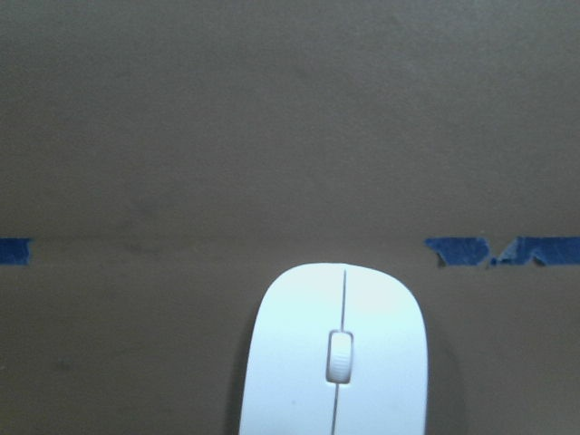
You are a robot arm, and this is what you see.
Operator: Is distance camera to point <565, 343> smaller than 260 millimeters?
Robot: Yep
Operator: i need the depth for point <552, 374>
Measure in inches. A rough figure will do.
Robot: It's about 6 inches away.
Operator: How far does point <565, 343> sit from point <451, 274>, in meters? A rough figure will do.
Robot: I get 0.05 meters.
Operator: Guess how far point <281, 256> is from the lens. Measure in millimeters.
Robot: Approximately 148 millimeters.
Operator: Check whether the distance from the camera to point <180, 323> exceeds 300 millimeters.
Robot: Nope
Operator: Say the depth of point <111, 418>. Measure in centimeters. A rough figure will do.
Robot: 15 centimeters from the camera.
